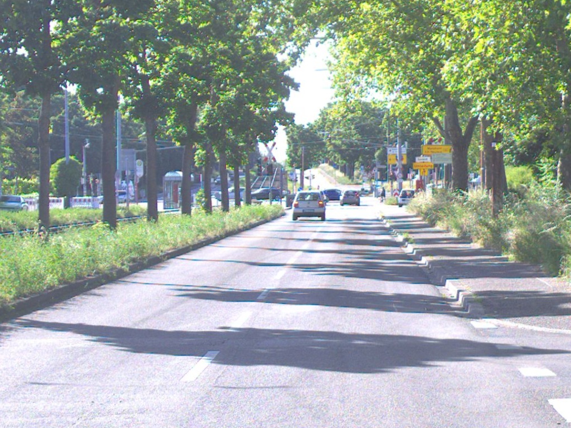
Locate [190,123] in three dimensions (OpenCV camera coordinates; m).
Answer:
(-3.14, -2.96, 63.91)

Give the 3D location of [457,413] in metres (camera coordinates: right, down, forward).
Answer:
(1.12, 1.30, 12.54)

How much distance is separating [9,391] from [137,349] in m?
3.91

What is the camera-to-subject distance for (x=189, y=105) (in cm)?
6254

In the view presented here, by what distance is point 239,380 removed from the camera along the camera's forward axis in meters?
14.8

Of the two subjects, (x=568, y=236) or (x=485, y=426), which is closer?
(x=485, y=426)

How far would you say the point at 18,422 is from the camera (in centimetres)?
1215

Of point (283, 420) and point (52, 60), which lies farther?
point (52, 60)

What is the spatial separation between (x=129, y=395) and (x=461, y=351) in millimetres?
4407

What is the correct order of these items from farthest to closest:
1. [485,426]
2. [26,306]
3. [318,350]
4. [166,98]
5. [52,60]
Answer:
[166,98] > [52,60] > [26,306] > [318,350] > [485,426]

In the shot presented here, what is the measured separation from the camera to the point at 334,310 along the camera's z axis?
23777 millimetres

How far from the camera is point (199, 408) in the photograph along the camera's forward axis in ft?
41.9

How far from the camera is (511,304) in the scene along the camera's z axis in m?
24.3

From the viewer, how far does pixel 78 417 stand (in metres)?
12.5

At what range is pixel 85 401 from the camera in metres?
13.4

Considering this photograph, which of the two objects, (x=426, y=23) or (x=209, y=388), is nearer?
(x=209, y=388)

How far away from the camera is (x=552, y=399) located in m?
13.2

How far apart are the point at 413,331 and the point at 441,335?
51cm

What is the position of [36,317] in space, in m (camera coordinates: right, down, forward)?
(-2.89, 1.20, 22.52)

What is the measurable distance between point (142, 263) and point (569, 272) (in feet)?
26.6

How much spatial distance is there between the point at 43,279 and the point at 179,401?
12.6 meters

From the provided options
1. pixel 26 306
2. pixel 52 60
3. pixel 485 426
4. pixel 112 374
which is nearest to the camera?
pixel 485 426

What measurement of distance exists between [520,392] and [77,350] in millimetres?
5472
